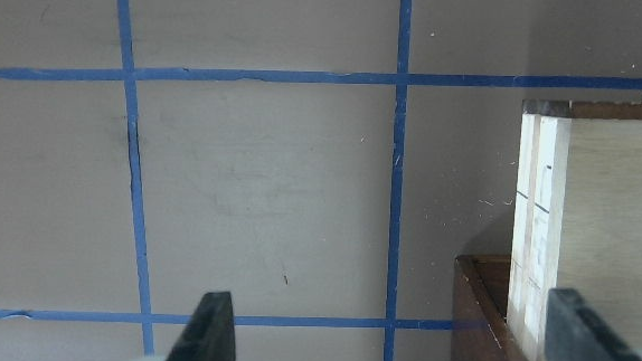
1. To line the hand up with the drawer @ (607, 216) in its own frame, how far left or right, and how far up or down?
Right 15.5 cm, down 3.2 cm
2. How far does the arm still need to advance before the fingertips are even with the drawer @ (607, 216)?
Approx. 19.1 cm
